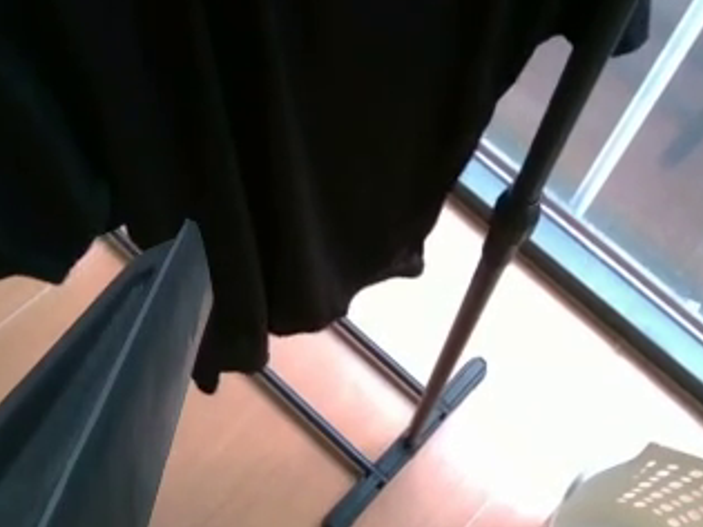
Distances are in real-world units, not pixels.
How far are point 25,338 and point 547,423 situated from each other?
0.902 m

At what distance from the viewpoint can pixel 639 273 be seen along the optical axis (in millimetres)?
1326

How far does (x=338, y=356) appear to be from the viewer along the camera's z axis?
1.276 m

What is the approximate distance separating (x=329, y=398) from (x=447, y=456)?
22.6cm

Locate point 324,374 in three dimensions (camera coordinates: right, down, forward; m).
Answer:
(-0.048, 0.194, 1.261)

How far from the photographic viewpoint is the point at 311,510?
1.169m

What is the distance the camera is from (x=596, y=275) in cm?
132.2

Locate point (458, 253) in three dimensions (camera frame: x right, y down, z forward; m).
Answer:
(0.204, -0.018, 1.384)

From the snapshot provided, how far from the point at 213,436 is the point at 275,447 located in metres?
0.105

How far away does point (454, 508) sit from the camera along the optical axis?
117.2 centimetres

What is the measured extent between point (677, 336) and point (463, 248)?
1.410 feet

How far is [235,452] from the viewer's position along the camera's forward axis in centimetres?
120.3

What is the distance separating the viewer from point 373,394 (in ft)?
4.101

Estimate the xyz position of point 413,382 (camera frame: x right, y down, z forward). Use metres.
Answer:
(0.107, 0.210, 1.252)

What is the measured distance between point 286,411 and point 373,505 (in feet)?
0.709

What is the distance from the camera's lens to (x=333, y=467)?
119.9cm

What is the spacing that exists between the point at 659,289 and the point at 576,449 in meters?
0.347

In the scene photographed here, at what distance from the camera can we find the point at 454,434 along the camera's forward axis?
1.226 m
